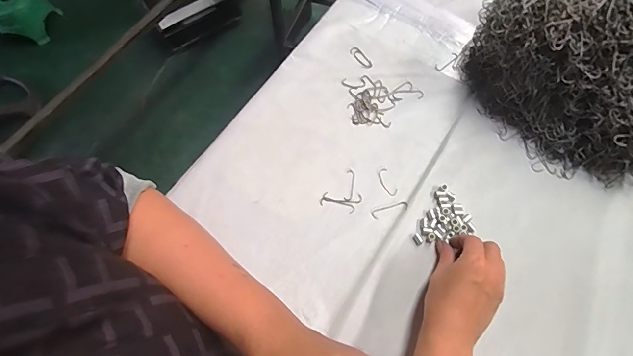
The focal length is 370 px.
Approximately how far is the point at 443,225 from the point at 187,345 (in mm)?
298

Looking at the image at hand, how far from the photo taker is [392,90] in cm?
51.0

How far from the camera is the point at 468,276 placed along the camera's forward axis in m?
0.34

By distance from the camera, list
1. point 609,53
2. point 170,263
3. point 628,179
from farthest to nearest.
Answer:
point 628,179, point 609,53, point 170,263

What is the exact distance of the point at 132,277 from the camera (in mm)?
240

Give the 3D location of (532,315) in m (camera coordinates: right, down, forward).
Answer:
(0.235, 0.149, 0.389)

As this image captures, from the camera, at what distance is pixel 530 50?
1.330 feet

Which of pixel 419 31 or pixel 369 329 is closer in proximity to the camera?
pixel 369 329

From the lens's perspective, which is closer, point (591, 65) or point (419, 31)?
point (591, 65)

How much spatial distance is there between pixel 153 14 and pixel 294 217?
3.610 ft

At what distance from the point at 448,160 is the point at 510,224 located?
10.6 cm

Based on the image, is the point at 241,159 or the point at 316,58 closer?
the point at 241,159

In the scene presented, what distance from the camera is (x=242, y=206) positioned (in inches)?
17.99

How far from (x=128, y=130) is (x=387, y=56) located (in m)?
1.20

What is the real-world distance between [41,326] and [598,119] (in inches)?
20.94

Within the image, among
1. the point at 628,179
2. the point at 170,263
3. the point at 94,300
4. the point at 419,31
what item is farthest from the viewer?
the point at 419,31

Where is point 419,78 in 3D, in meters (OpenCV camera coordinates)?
(0.148, -0.142, 0.516)

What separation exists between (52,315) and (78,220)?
79mm

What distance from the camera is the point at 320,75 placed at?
1.711ft

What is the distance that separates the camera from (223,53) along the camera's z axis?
63.79 inches

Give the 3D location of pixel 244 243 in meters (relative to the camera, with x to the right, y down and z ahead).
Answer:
(-0.083, 0.077, 0.442)

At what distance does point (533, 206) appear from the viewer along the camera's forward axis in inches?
17.24

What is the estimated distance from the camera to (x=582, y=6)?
1.248 feet
